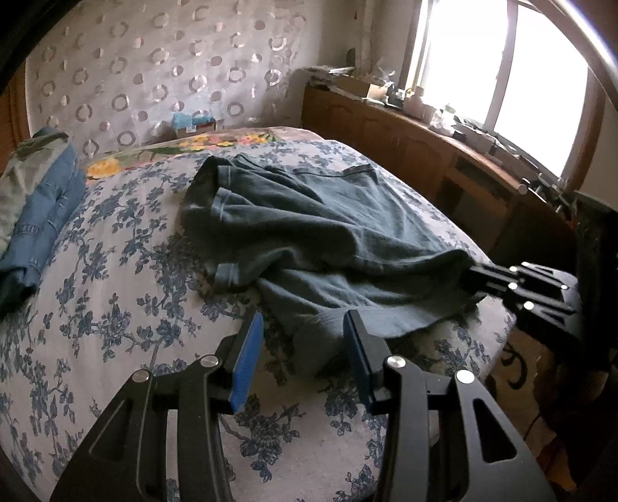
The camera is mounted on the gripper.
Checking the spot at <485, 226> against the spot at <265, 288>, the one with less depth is the spot at <265, 288>.
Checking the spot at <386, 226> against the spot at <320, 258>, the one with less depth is the spot at <320, 258>.
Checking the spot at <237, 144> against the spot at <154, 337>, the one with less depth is the spot at <154, 337>.
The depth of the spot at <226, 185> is 0.255 meters.
